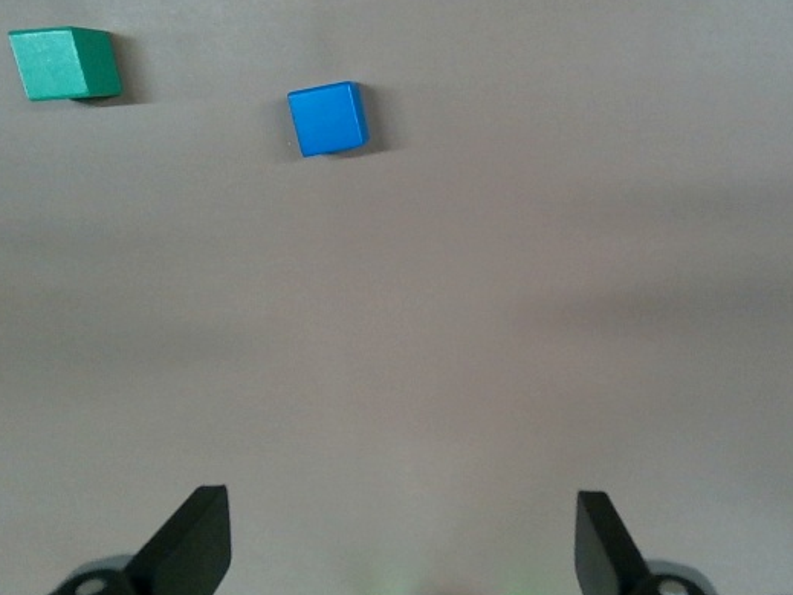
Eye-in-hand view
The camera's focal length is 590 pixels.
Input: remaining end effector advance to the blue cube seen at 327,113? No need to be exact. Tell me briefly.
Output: Roughly 0.31 m.
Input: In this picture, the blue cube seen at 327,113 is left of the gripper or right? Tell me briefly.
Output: Left, no doubt.
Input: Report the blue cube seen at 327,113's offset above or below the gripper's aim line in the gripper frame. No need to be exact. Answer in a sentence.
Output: The gripper should go 0.16 m up.
